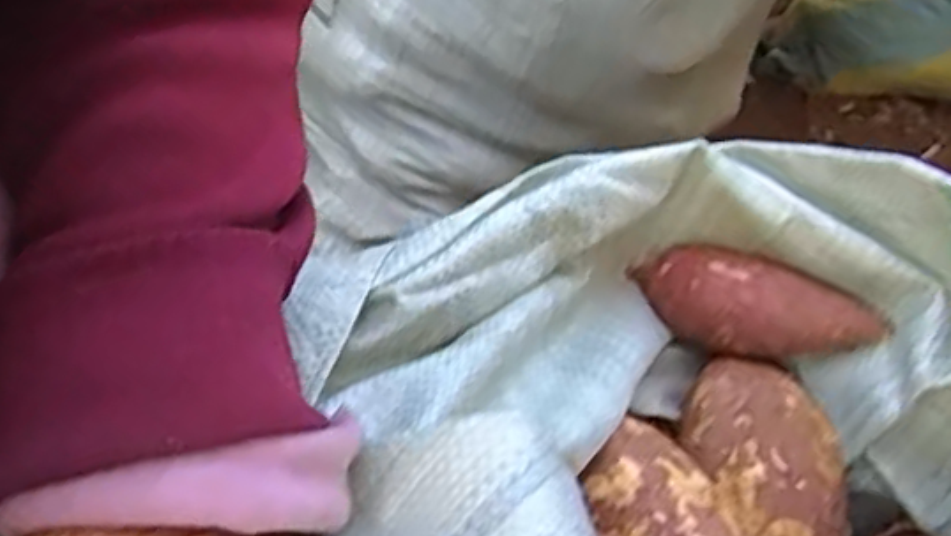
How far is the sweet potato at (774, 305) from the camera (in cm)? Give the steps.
Opposite edges: (631, 276), (886, 333)
True span ≈ 10.0 cm
Span in the image = √((886 - 631)² + (333 - 276)²) = 261 px
Focal length ≈ 1010 px
Depth = focal length × true span / span in the image = 1010 × 10.0 / 261 = 38.7 cm
